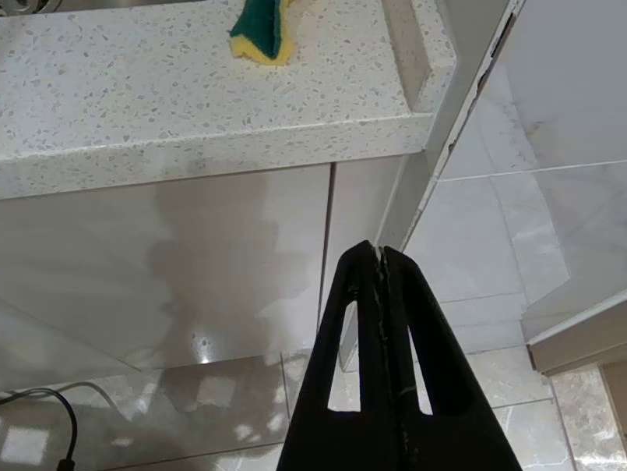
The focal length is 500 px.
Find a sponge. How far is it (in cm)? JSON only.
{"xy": [260, 40], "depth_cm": 27.5}
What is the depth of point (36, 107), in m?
0.274
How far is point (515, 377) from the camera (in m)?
1.129
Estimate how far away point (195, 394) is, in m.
1.056
